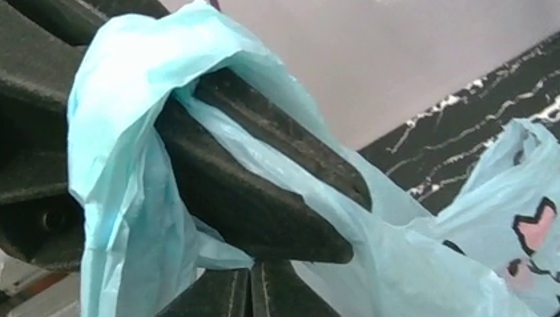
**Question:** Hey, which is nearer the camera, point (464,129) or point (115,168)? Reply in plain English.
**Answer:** Of the two, point (464,129) and point (115,168), the one nearest the camera is point (115,168).

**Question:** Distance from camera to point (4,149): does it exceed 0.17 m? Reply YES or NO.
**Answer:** NO

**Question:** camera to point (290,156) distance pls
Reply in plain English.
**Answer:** The camera sees point (290,156) at a depth of 0.101 m.

